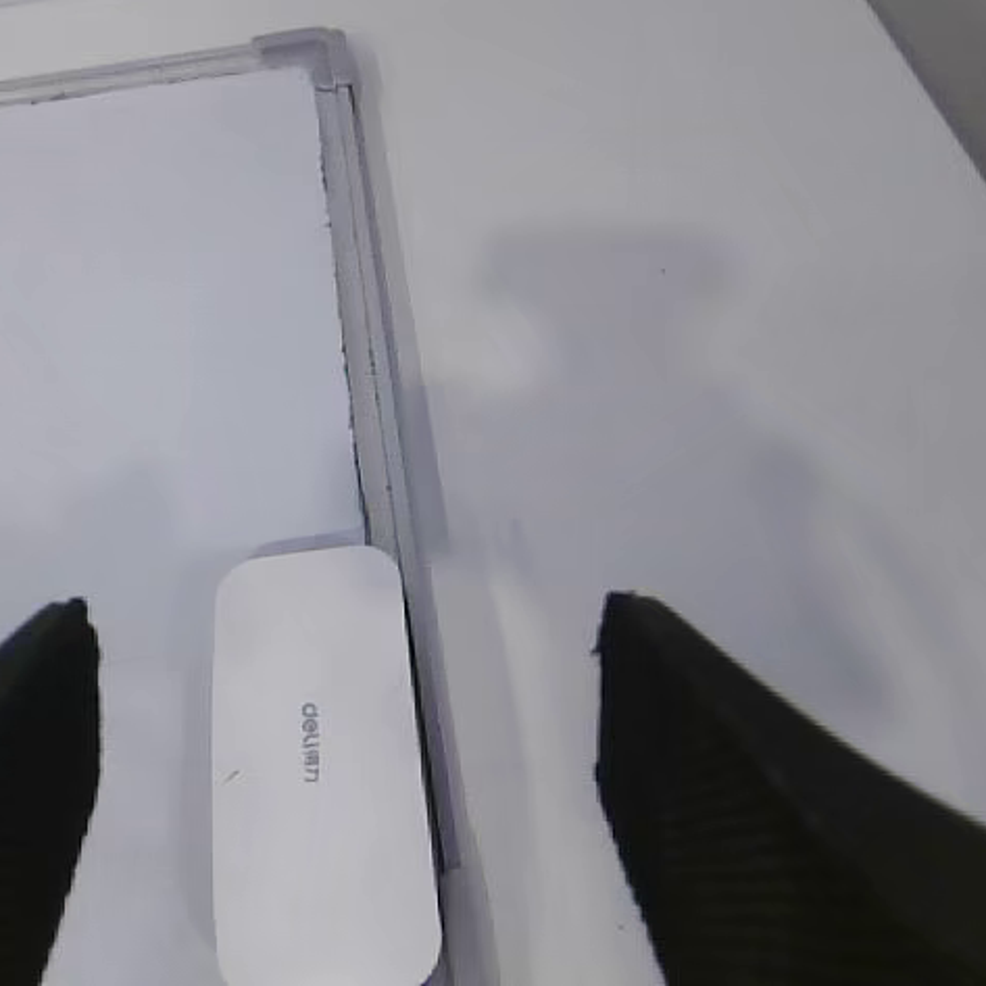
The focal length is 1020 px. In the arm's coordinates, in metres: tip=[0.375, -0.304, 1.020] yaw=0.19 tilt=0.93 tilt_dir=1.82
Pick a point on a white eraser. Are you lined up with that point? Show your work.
White eraser: pixel (317, 766)
Going straight down, the gripper lands at: (383, 858)
Error right in the picture ≈ -0.018 m
Error up in the picture ≈ 0.025 m
Picture right, in the arm's axes = (cos(yaw), sin(yaw)) = (cos(0.19), sin(0.19)) = (0.982, 0.189)
Picture up, in the arm's axes = (-sin(yaw), cos(yaw)) = (-0.189, 0.982)
Move = error right * picture right + error up * picture up = -0.018 * (0.982, 0.189) + 0.025 * (-0.189, 0.982) = (-0.022, 0.021) m
Target = tip + move = (0.375, -0.304) + (-0.022, 0.021) = (0.353, -0.283) m
Distance to move = sqrt((-0.022)^2 + 0.021^2) = 0.030 m
Lined up (within 0.02 m)? 0.030 >= 0.02, so no
